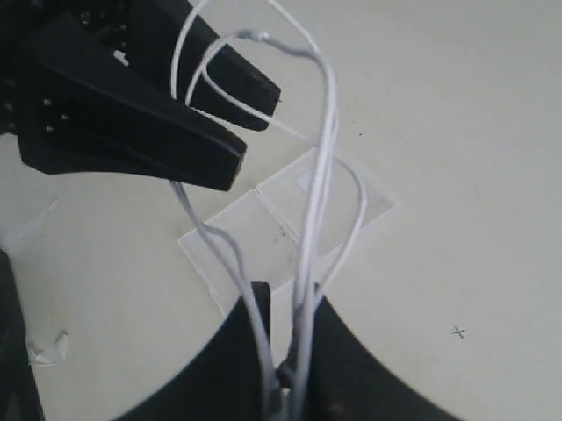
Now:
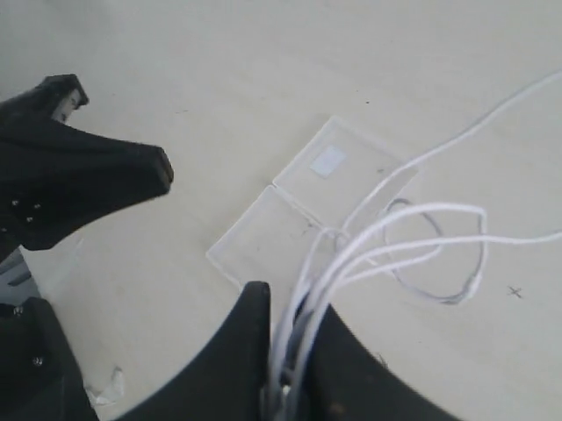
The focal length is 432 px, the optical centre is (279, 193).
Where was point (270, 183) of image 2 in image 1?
[254, 188]
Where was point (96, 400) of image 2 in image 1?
[35, 357]
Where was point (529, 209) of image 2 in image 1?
[484, 260]
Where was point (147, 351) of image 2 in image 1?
[98, 321]
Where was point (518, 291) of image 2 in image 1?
[461, 332]
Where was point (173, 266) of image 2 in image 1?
[142, 245]
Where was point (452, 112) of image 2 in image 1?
[435, 160]
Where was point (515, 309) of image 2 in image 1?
[454, 347]
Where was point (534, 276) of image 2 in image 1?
[477, 321]
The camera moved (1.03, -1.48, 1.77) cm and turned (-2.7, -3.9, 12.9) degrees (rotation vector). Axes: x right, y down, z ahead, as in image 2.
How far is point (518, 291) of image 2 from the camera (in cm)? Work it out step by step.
In image 1: (461, 332)
Lens distortion: small
Corrected for the turn = (461, 332) rotated by (2.7, 3.9, -12.9) degrees = (519, 266)
Shift in y = 266 - 291 = -25 px
Pixels from centre = 266 - 193 = 73 px
Depth = (focal length * move down - pixels from centre * move ahead) / shift = (432 * (-1.48) - 73 * 1.77) / (-25) = (-639.36 - 129.21) / (-25) = -768.57 / (-25) = 30.7 cm
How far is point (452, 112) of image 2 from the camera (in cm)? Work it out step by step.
In image 1: (435, 160)
Lens distortion: small
Corrected for the turn = (435, 160) rotated by (2.7, 3.9, -12.9) degrees = (456, 100)
Shift in y = 100 - 112 = -12 px
Pixels from centre = 100 - 193 = -93 px
Depth = (focal length * move down - pixels from centre * move ahead) / shift = (432 * (-1.48) - (-93) * 1.77) / (-12) = (-639.36 - (-164.61)) / (-12) = -474.75 / (-12) = 39.6 cm
